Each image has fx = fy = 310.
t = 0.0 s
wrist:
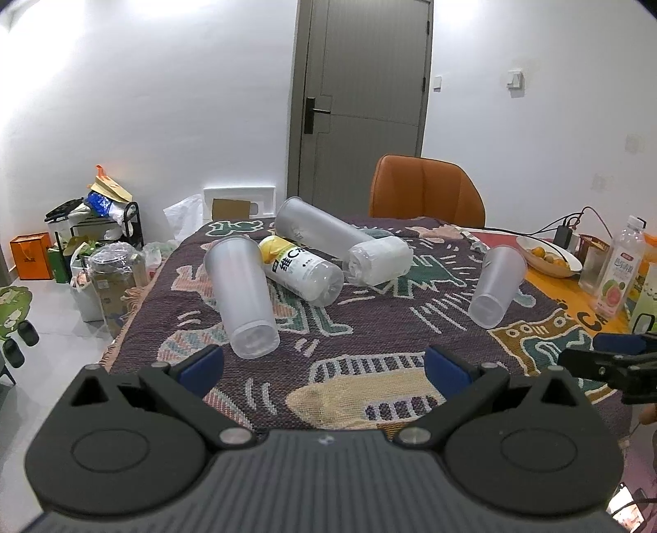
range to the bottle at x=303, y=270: 0.40 m
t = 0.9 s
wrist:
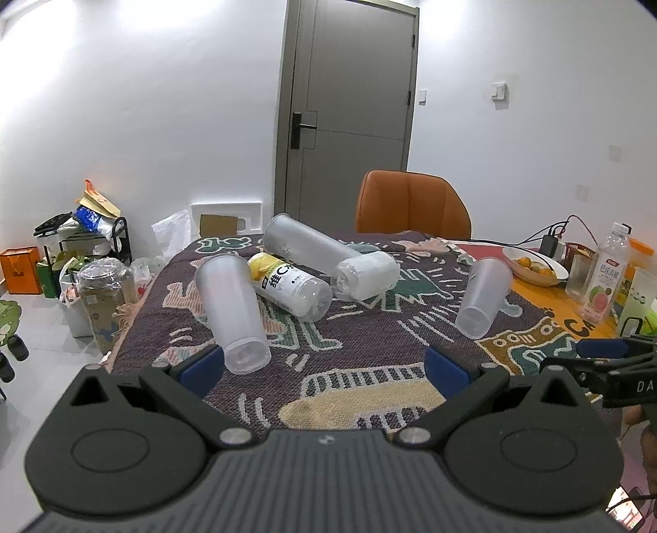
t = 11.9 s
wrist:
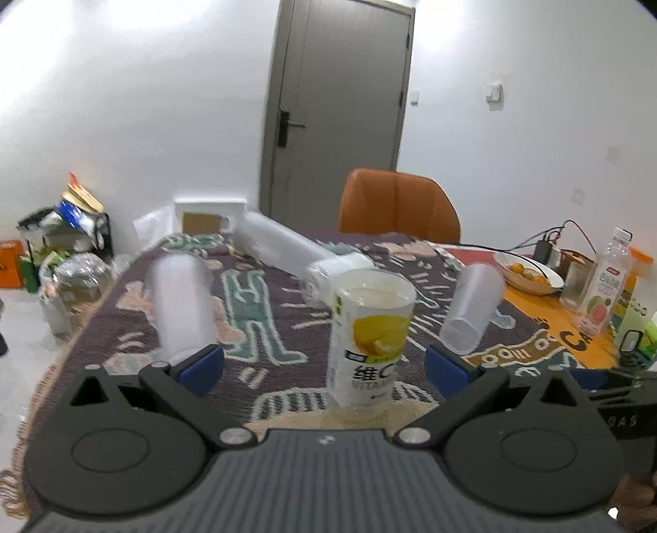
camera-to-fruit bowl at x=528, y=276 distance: 0.62 m
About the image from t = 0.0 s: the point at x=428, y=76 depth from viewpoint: 1.66 m
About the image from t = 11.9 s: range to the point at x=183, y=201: 1.67 m
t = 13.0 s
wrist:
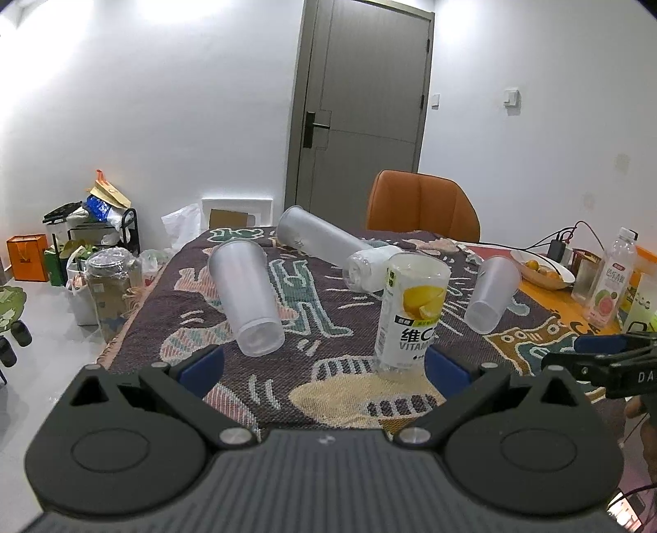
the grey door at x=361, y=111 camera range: 1.75 m
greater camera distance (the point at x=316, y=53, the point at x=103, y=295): The point at x=316, y=53
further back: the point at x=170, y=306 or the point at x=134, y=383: The point at x=170, y=306
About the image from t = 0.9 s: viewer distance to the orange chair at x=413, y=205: 1.08 m
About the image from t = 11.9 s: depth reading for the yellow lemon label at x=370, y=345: 0.22 m
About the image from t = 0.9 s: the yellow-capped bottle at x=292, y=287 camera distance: 0.41 m
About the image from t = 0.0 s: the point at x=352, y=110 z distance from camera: 1.71 m
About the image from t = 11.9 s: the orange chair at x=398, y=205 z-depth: 1.04 m
